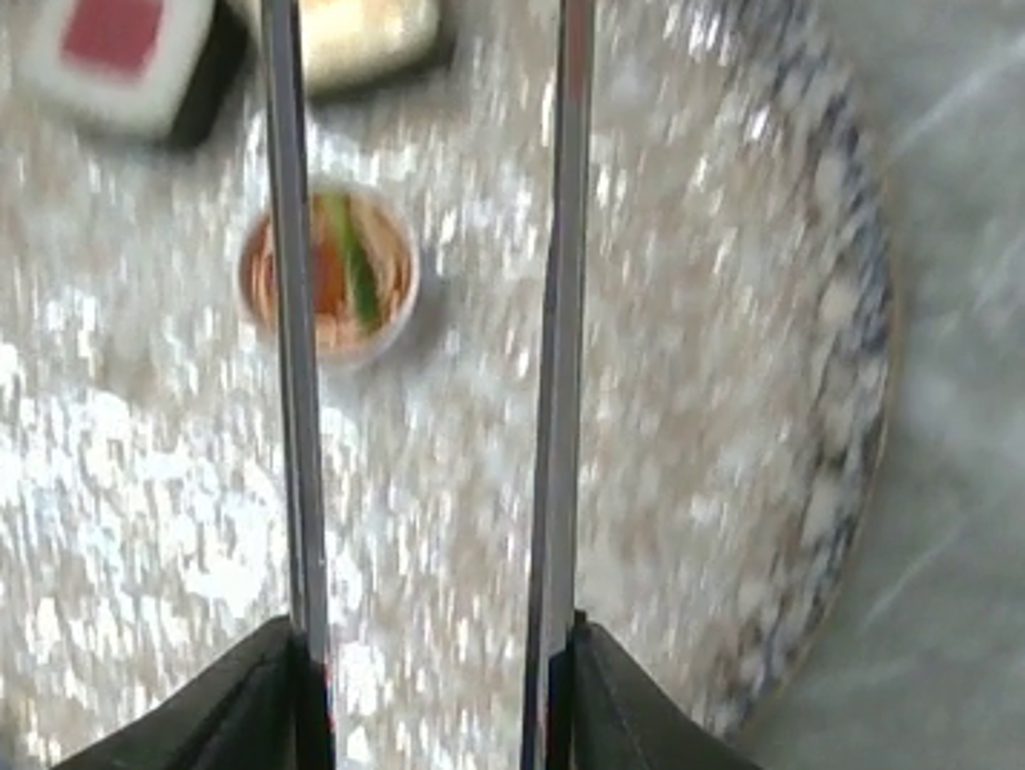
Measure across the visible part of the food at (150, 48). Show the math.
Real size ≈ 4.5 cm
Opposite edges: (41, 10), (233, 77)
Apparent size = √((233 - 41)² + (77 - 10)²) = 203 px
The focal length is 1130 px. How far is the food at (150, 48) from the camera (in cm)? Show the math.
Distance = focal length · real size / apparent size = 1130 · 4.5 / 203 = 25.0 cm
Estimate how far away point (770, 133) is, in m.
0.253
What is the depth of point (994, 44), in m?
0.259
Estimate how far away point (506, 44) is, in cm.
26.5
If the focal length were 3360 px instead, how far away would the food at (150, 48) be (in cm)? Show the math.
Distance = focal length · real size / apparent size = 3360 · 4.5 / 203 = 74.5 cm
